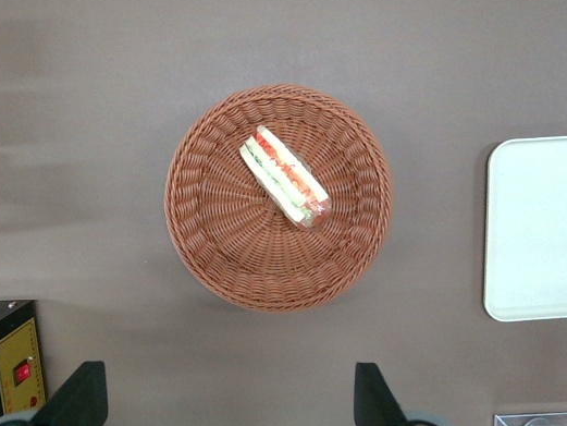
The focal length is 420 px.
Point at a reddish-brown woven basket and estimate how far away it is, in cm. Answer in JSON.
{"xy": [232, 235], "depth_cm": 59.7}
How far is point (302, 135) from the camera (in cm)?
57.1
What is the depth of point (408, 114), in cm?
58.1
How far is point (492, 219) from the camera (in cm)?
60.5
